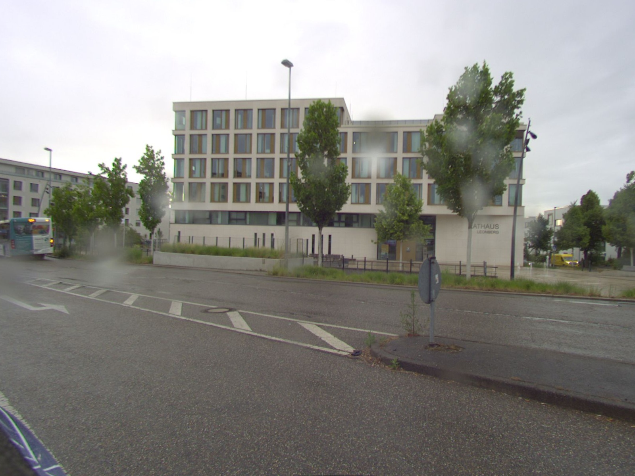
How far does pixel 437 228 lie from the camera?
51.5 meters

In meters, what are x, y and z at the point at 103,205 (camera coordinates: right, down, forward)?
(-15.54, -2.32, 29.45)

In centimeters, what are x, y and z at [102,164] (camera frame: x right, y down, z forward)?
(-1540, -516, 2913)

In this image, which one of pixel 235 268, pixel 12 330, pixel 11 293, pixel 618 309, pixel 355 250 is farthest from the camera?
pixel 355 250

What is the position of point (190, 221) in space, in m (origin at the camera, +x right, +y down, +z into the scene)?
(-17.72, -2.25, 56.18)

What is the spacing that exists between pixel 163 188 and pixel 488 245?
1540 inches

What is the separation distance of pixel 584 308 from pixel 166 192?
24566 mm

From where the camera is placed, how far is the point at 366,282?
14.8m

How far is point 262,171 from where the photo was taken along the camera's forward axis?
177 ft

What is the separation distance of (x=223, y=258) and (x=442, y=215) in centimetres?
3646

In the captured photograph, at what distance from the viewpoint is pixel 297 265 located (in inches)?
807

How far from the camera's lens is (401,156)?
50239 millimetres

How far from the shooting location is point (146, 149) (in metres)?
26.2

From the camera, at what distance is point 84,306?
9.71 metres

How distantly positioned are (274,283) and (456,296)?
7.25m

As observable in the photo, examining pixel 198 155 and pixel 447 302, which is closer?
pixel 447 302

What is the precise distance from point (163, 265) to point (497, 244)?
39962 millimetres

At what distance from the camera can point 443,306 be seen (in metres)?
9.37

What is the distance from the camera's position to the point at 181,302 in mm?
10290

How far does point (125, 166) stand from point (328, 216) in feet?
64.5

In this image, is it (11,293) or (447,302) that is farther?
(11,293)

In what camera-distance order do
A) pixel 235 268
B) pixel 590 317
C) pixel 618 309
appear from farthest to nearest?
pixel 235 268 > pixel 618 309 > pixel 590 317

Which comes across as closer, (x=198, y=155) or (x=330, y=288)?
(x=330, y=288)
